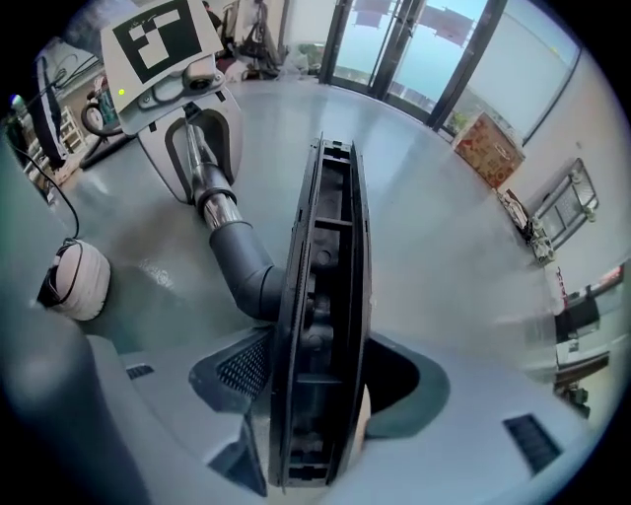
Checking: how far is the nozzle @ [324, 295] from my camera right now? 10 cm
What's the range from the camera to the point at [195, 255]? 13 cm
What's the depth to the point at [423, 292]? 16 cm
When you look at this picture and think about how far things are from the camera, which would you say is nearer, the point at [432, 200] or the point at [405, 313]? The point at [405, 313]
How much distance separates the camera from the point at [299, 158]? 24 cm
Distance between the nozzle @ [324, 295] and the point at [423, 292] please 14 cm
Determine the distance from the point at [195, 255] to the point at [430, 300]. 27 cm
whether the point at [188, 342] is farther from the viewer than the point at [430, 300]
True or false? False
